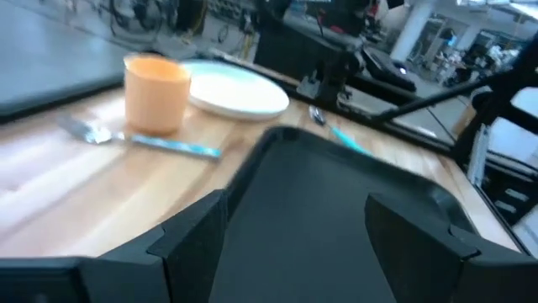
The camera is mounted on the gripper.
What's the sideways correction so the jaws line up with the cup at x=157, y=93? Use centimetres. left 16.5
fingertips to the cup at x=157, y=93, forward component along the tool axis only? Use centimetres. 27.5
